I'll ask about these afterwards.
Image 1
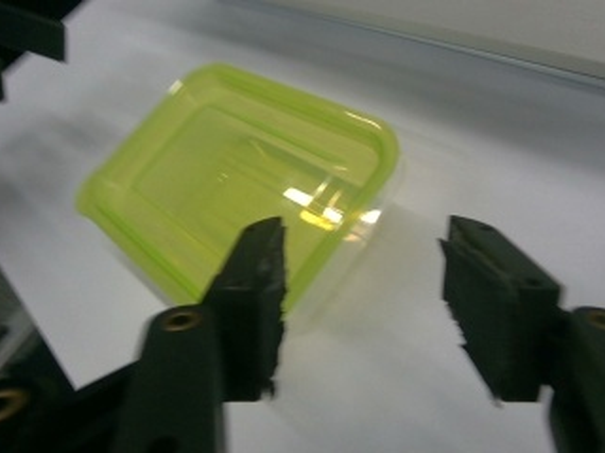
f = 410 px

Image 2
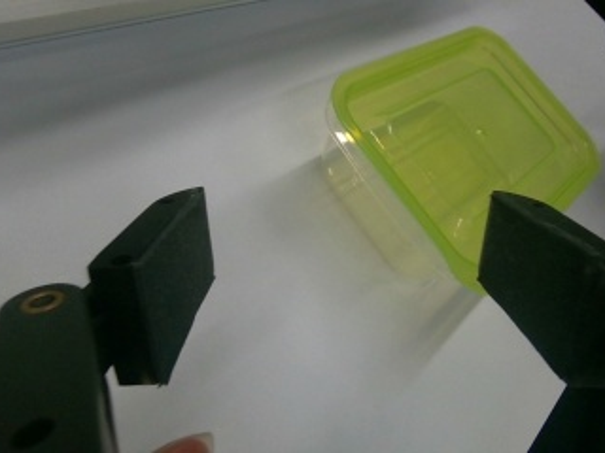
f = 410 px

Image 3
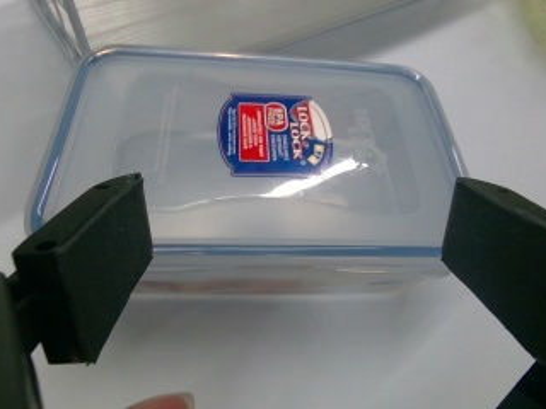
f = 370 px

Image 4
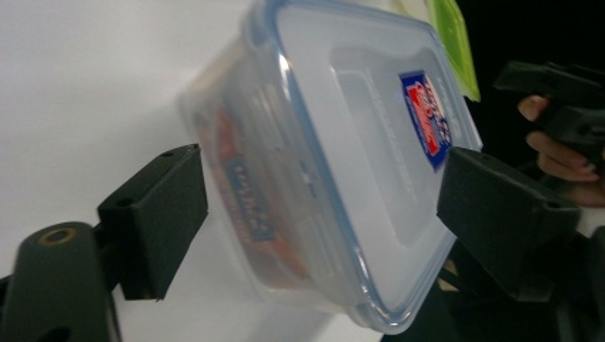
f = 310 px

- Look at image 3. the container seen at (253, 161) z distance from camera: 166 mm
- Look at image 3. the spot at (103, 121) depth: 171 mm
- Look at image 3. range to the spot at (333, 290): 210 mm
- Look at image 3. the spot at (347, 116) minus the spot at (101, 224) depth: 110 mm
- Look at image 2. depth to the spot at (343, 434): 163 mm
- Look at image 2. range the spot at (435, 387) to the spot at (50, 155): 195 mm
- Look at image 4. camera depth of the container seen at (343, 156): 99 mm
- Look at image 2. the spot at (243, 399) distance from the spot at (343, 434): 43 mm
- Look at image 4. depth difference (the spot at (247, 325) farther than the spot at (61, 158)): 33 mm
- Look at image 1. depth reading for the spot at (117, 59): 387 mm
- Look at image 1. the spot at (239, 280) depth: 76 mm
